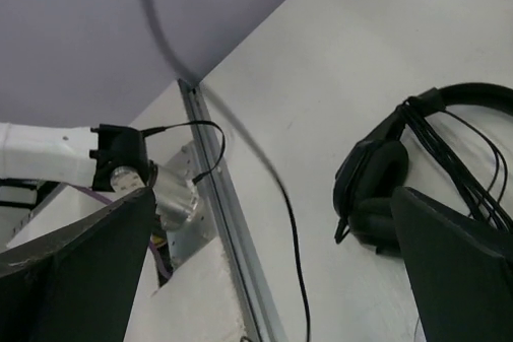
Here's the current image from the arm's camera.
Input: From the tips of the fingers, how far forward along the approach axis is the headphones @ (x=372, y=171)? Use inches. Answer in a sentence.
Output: In the pointing direction, the distance still to close between the jaws and the headphones @ (x=372, y=171) is 5.1 inches.
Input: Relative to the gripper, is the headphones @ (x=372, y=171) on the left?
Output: No.
